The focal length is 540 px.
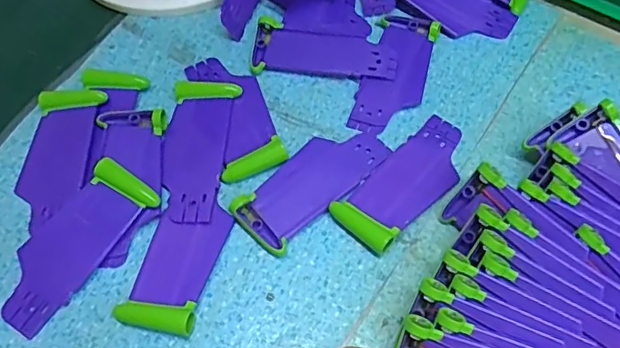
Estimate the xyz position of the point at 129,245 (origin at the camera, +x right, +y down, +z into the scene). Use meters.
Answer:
(-0.092, 0.037, 0.283)

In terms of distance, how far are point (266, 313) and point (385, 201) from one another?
0.273 feet

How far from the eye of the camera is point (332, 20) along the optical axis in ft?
1.153

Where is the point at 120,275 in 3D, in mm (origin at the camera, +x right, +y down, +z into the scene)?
(-95, 51, 277)

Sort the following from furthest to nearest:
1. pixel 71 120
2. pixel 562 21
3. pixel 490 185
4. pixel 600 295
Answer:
1. pixel 562 21
2. pixel 71 120
3. pixel 490 185
4. pixel 600 295

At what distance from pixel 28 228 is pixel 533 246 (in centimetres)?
25.4

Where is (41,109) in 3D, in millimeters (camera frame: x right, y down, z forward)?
(-153, -37, 323)

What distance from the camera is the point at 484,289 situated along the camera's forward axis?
0.767ft

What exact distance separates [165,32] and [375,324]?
23.1cm

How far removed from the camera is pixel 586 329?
0.724 feet

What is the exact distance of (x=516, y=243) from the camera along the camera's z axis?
0.243 m

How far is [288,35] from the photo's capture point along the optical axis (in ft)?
1.133

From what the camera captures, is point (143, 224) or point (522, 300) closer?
point (522, 300)

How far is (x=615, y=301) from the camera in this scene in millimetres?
225

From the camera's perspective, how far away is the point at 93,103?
12.59 inches

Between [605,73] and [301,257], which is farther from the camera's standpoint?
[605,73]

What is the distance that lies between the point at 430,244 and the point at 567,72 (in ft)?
0.481

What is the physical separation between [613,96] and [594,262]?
0.129 metres

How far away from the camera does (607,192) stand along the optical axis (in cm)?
25.4

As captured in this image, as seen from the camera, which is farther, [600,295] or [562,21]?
[562,21]

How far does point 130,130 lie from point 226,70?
0.225 feet

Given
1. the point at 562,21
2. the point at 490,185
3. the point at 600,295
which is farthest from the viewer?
the point at 562,21

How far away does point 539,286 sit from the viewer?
0.233 m
